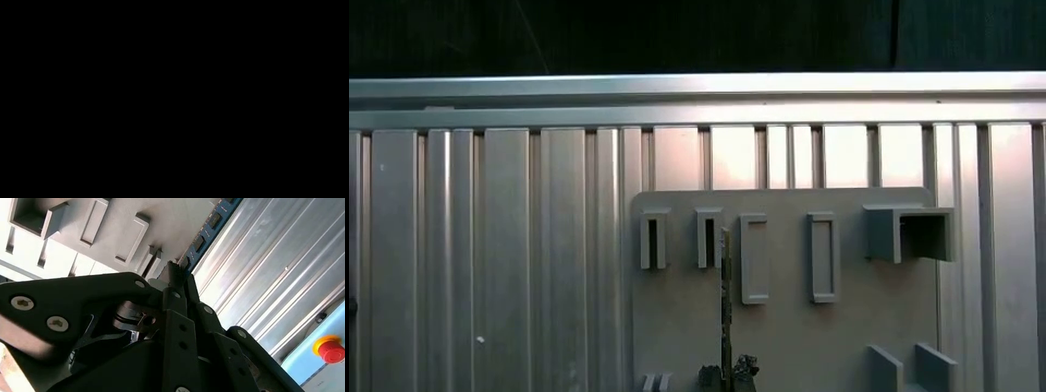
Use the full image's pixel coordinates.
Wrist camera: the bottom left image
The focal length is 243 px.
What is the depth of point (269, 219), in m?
0.273
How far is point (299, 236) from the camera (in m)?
0.283
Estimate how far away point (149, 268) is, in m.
0.279
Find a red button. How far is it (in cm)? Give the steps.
Location: (331, 349)
Endpoints: (323, 360), (340, 343)
Apparent size = sqrt((340 - 323)**2 + (360 - 343)**2) = 24 px
Real size ~ 2.9 cm
Depth = focal length * real size / apparent size = 243 * 2.9 / 24 = 29.4 cm
